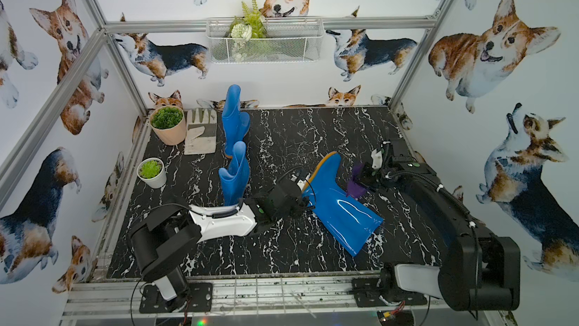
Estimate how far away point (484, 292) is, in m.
0.422
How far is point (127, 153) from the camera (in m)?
1.142
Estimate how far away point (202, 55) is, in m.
1.062
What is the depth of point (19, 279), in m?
0.601
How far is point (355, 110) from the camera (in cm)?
123.7
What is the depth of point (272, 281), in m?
0.788
